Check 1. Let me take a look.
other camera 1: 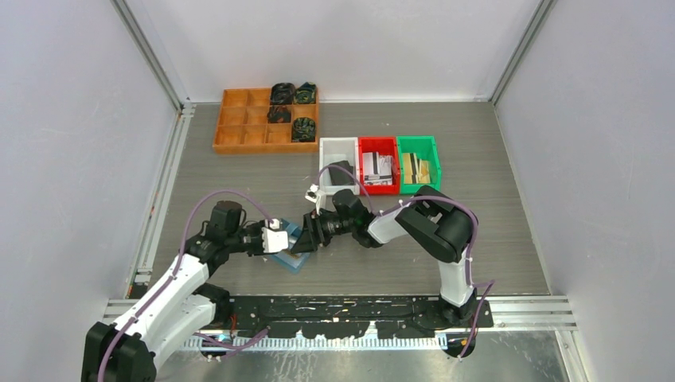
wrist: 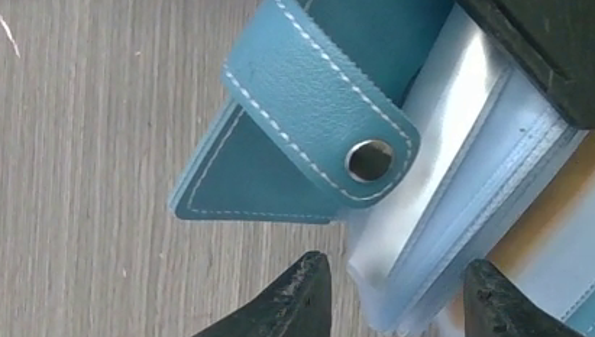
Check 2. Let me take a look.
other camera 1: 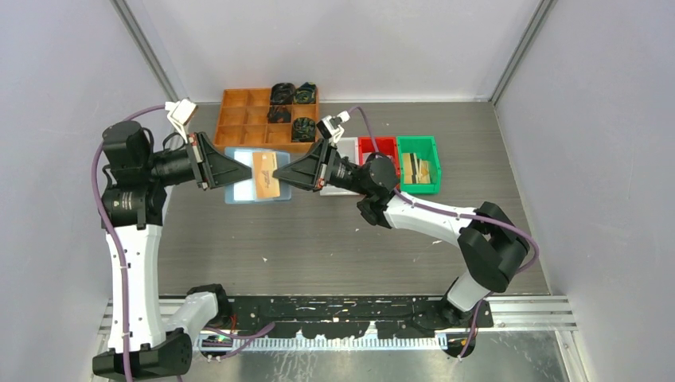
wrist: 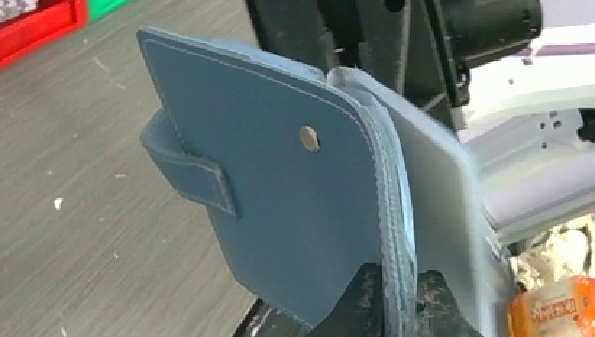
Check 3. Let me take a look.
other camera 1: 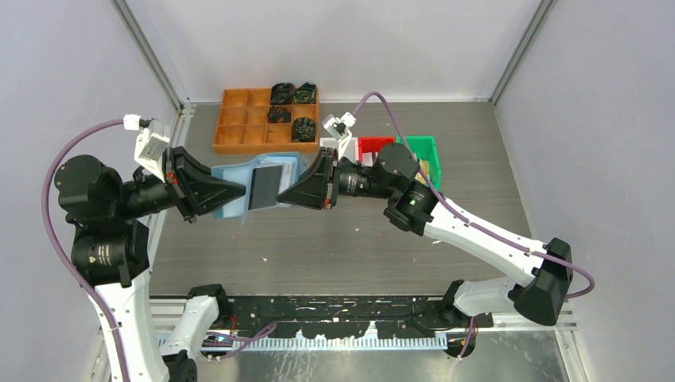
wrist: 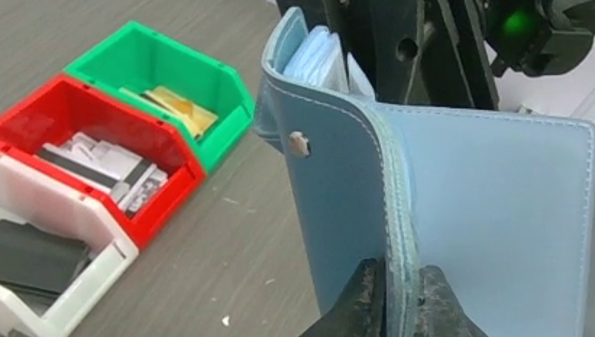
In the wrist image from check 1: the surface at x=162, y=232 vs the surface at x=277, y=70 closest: The surface at x=277, y=70
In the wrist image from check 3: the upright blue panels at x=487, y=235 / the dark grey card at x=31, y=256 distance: 57.2 cm
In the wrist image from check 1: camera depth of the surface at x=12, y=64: 31.6 cm
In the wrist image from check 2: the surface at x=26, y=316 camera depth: 49.7 cm
